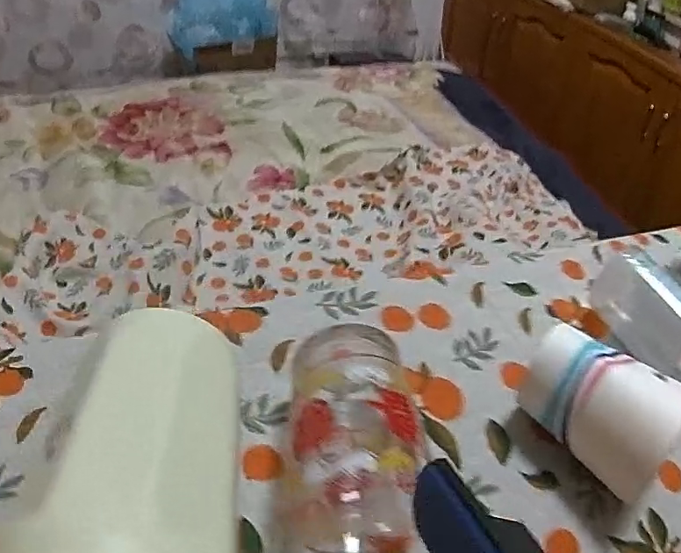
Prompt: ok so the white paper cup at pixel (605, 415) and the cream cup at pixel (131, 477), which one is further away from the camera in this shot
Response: The more distant is the white paper cup.

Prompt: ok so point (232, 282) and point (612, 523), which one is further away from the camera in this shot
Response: The more distant is point (232, 282).

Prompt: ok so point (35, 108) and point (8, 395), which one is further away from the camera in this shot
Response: The more distant is point (35, 108).

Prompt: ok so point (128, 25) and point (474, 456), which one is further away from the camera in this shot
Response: The more distant is point (128, 25).

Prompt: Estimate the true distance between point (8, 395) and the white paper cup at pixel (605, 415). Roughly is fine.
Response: That's roughly 0.30 meters.

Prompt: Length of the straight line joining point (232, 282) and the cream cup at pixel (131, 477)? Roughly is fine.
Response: Just about 0.58 meters.

